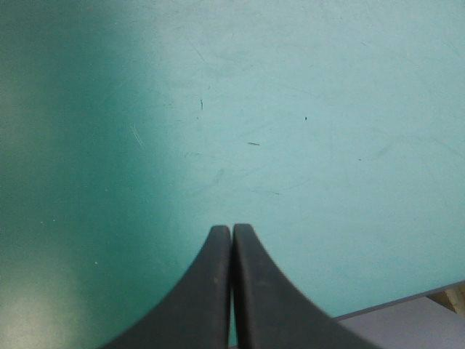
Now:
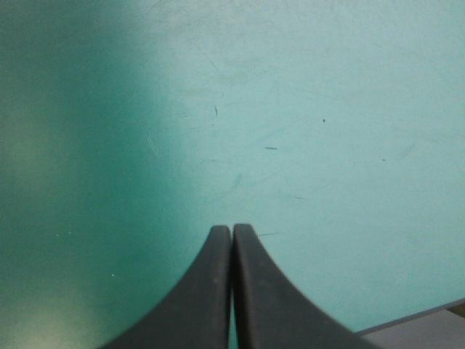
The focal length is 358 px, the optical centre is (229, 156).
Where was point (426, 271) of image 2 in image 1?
[389, 266]
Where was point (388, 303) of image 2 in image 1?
[353, 295]
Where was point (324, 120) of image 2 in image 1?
[306, 118]
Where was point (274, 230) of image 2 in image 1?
[252, 223]
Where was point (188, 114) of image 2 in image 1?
[174, 106]
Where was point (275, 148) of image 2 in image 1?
[257, 144]
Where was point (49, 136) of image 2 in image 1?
[33, 122]
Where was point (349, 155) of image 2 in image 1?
[327, 154]
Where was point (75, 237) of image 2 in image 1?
[60, 225]
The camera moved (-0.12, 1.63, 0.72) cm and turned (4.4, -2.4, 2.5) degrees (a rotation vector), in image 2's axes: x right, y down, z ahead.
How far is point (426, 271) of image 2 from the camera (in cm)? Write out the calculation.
In image 1: (389, 266)
Lens distortion: small
Corrected for the turn = (389, 266) rotated by (-4.4, 2.4, -2.5) degrees = (417, 292)
Parallax in y = 292 − 271 = 21 px
Pixels from centre = 292 − 156 = 136 px
Depth = (focal length × move down − pixels from centre × move ahead) ÷ parallax = (358 × 1.63 − 136 × 0.72) ÷ 21 = (583.54 − 97.92) ÷ 21 = 485.62 ÷ 21 = 23.1 cm
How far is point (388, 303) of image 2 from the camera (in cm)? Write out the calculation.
In image 1: (353, 295)
Lens distortion: small
Corrected for the turn = (353, 295) rotated by (-4.4, 2.4, -2.5) degrees = (381, 324)
Parallax in y = 324 − 303 = 21 px
Pixels from centre = 324 − 156 = 168 px
Depth = (focal length × move down − pixels from centre × move ahead) ÷ parallax = (358 × 1.63 − 168 × 0.72) ÷ 21 = (583.54 − 120.96) ÷ 21 = 462.58 ÷ 21 = 22.0 cm
